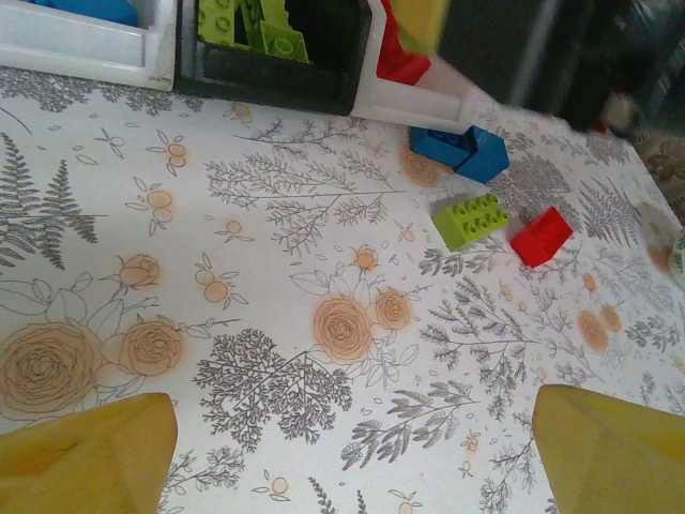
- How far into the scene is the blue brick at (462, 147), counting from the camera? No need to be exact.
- 36 cm
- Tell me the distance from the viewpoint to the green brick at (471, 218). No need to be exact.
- 33 cm
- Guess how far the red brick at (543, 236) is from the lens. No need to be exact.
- 37 cm
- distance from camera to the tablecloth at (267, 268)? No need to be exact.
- 25 cm
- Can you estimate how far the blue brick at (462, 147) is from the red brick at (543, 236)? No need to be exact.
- 11 cm
